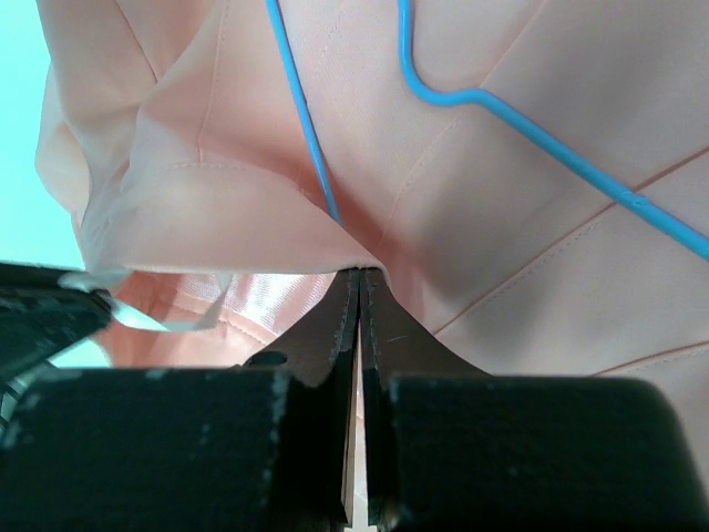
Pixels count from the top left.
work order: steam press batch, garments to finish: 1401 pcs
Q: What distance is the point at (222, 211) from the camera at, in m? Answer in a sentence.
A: The point at (222, 211) sits 0.165 meters from the camera.
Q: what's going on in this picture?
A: a dark two-fingered gripper is at the edge of a pale pink piece of fabric with seams, with bits of blue wire or thin rod lying over it and a bright turquoise area in the corner.
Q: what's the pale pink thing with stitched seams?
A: it's a piece of sewn fabric, probably some kind of garment.
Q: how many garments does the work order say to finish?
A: it says 1401 pcs.
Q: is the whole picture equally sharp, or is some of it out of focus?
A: no, the dark gripper parts up close look blurry while the middle is sharper.
